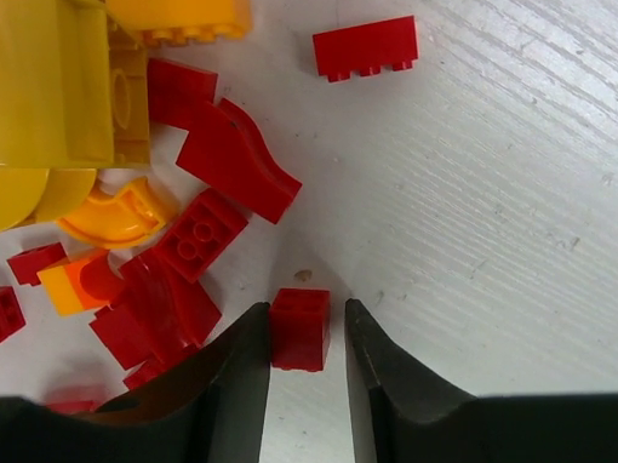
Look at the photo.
Q: Determine whether the big yellow block at column 19, row 70 is positioned farther from the camera than the small red brick at column 299, row 329.
A: Nope
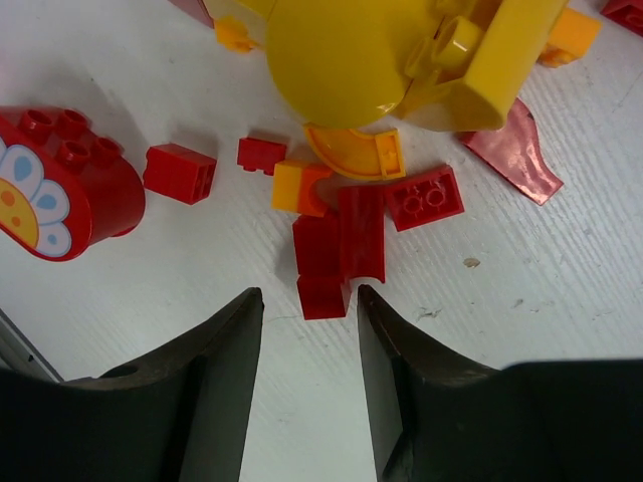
Q: Determine whether the yellow dome at column 342, row 55 is positioned farther from the camera than the red arched brick at column 362, row 233.
A: Nope
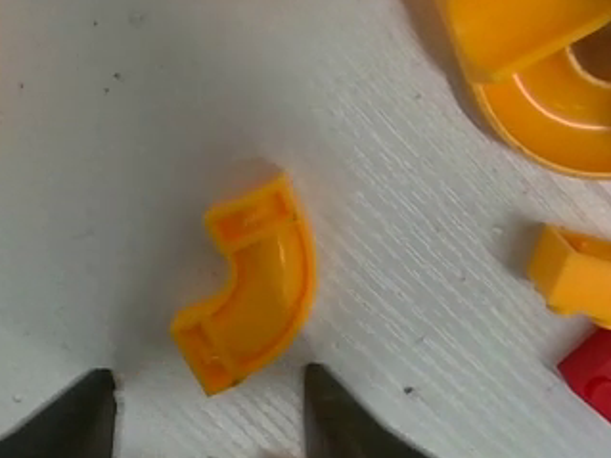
Q: Determine whether point column 52, row 311 is positioned farther from the camera than point column 504, row 6.
A: Yep
